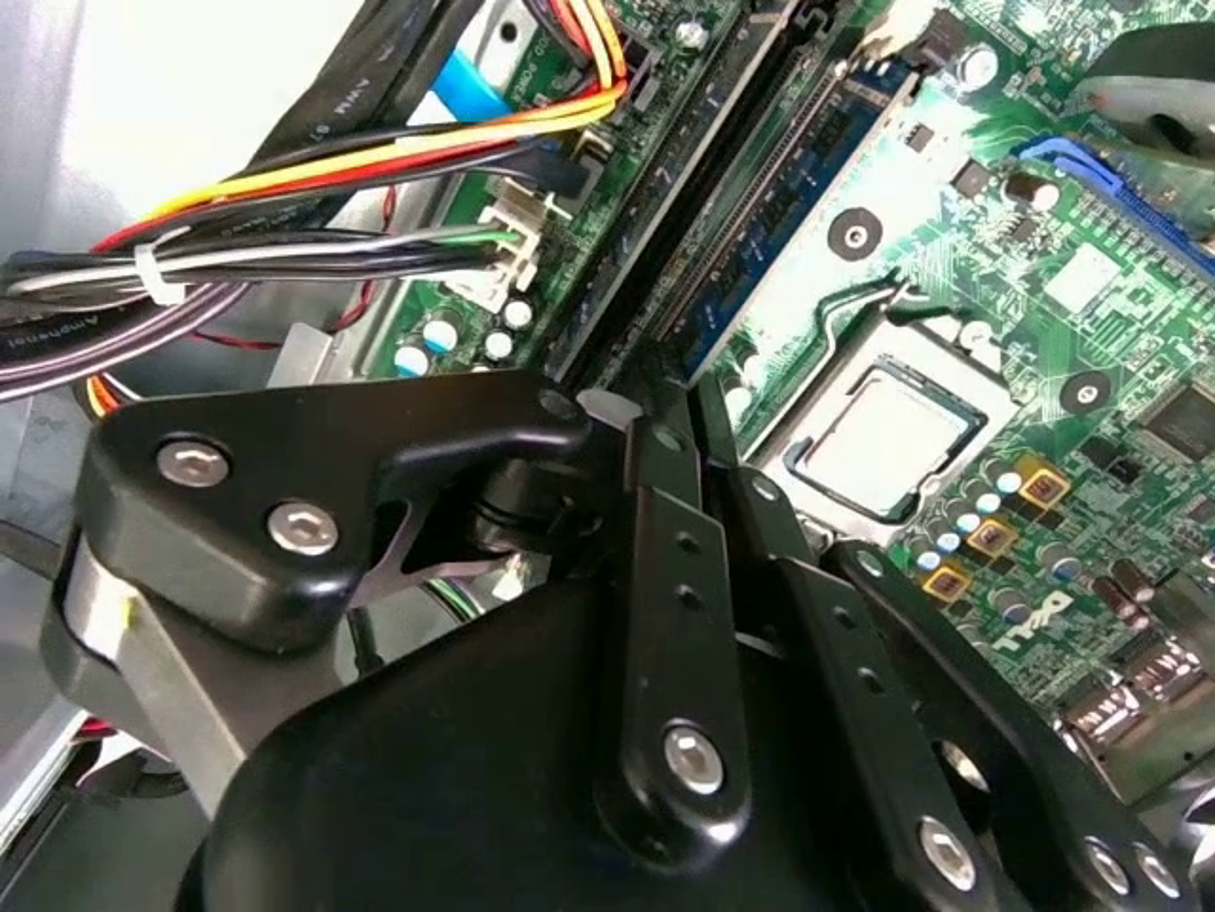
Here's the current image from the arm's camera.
* **gripper opening for the square silver processor at (900, 409):** 54 mm
* **camera range to the square silver processor at (900, 409):** 183 mm
